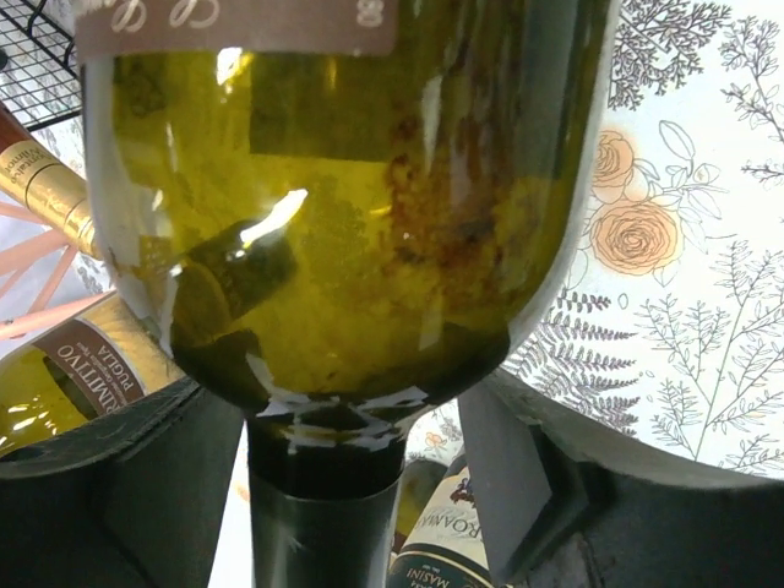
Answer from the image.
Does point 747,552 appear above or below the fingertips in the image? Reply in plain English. In the image, point 747,552 is below the fingertips.
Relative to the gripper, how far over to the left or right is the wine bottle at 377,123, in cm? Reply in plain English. For the fingers to line up with the wine bottle at 377,123, the hand should shift 0.4 centimeters right.
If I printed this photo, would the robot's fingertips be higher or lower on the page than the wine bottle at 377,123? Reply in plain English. In the photo, the robot's fingertips appear lower than the wine bottle at 377,123.
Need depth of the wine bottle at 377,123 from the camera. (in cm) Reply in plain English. The wine bottle at 377,123 appears at a camera distance of 5.9 centimeters.
